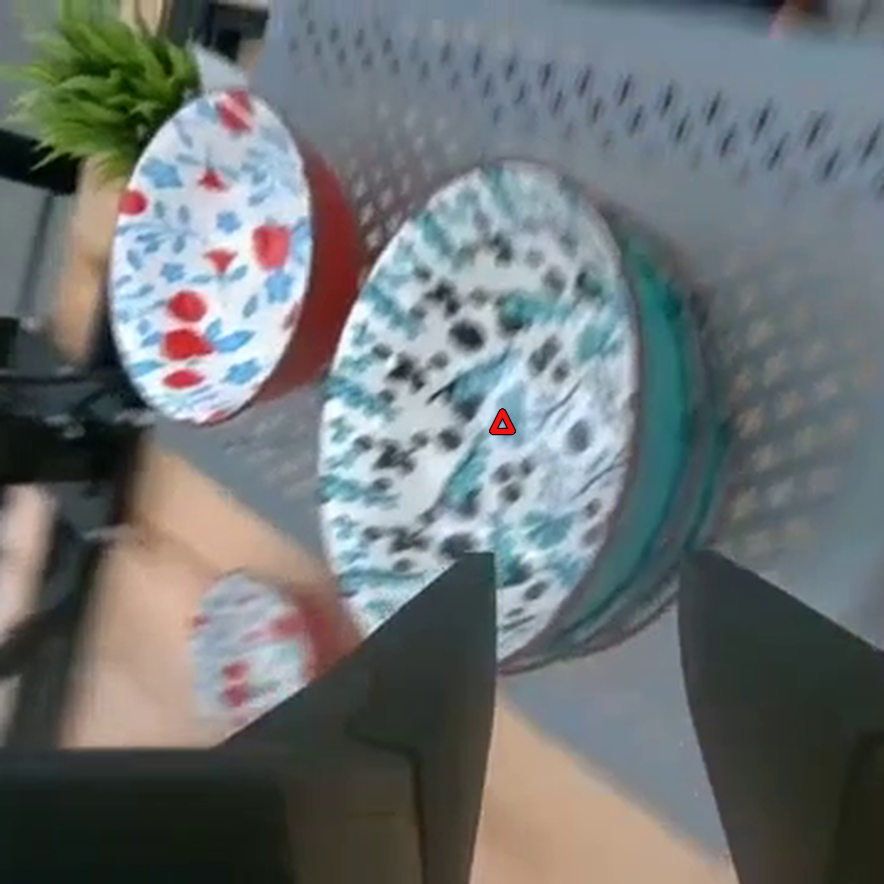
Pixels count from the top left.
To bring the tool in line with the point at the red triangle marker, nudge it left.
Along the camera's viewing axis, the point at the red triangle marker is 9.1 in out.
